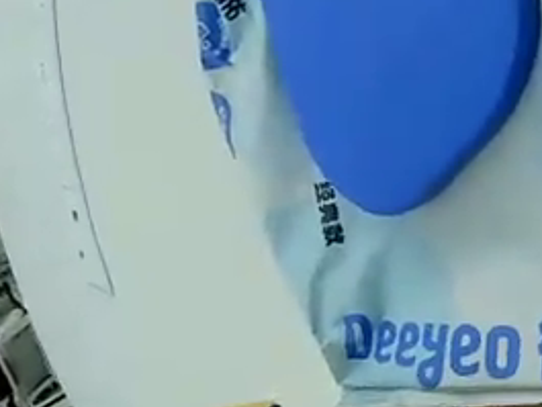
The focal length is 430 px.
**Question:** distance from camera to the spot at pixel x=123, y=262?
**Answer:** 11.7 in.

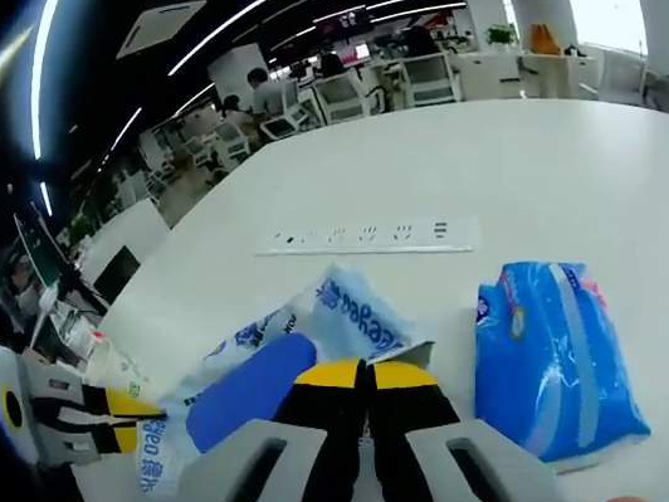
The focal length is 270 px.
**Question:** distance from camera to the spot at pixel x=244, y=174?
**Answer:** 30.7 in.

